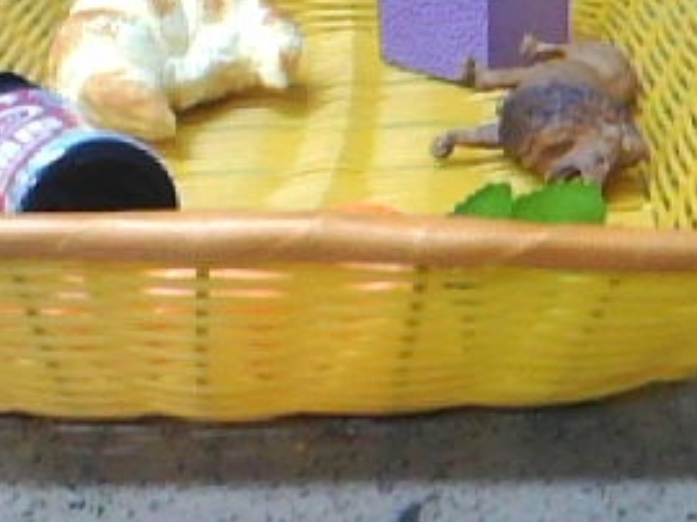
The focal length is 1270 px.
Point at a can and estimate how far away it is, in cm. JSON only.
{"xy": [19, 148], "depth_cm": 35.0}
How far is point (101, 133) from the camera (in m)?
0.345
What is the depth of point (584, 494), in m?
0.284
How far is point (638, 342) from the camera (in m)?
0.283
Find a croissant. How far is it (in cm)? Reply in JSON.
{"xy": [151, 45], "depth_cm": 48.0}
